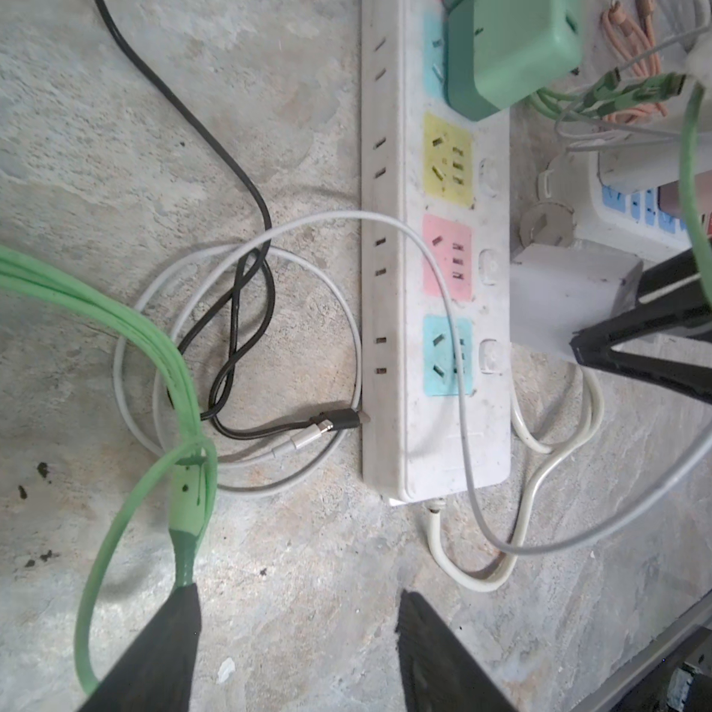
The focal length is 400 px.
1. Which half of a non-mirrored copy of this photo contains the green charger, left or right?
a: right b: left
a
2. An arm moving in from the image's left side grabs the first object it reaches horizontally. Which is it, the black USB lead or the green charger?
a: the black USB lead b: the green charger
a
